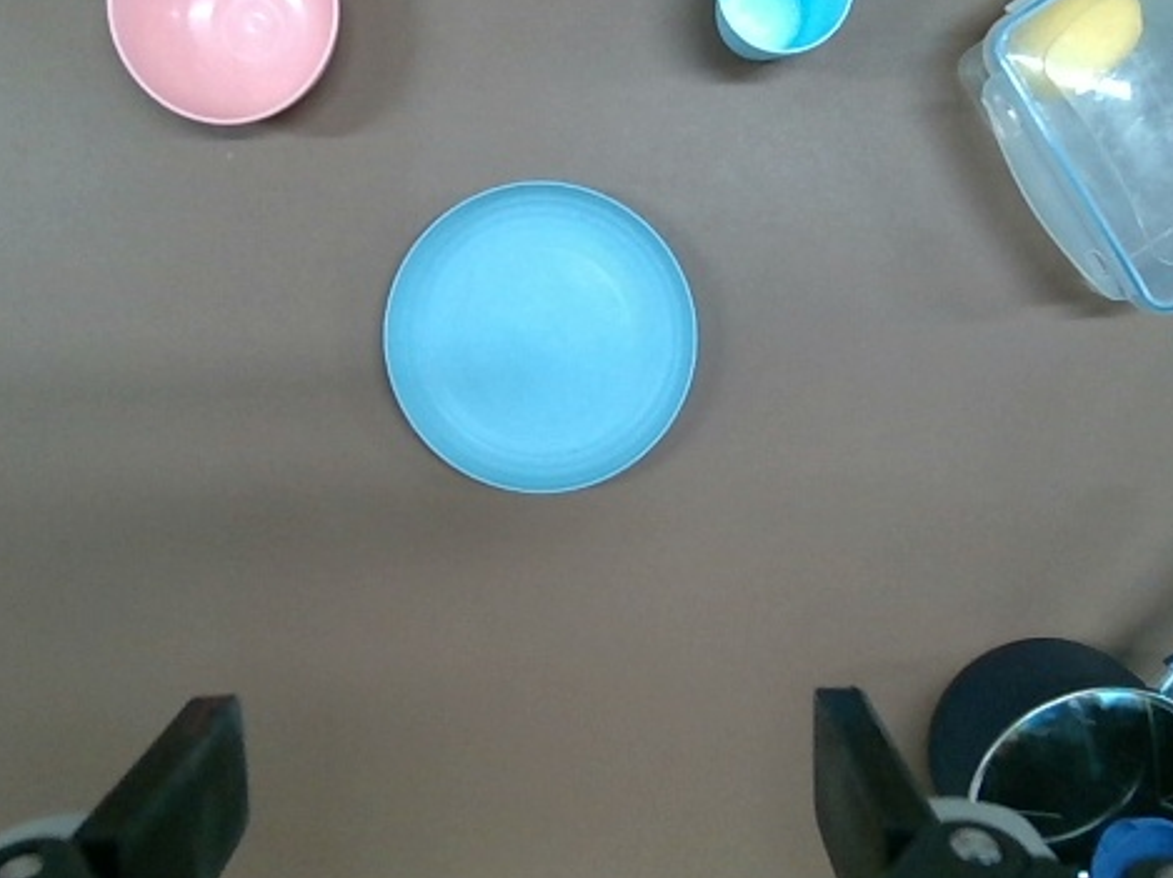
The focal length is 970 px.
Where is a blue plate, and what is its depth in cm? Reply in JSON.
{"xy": [543, 336], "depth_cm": 63.6}
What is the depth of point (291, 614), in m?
0.658
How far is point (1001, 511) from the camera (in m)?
0.651
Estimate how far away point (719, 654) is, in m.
0.663
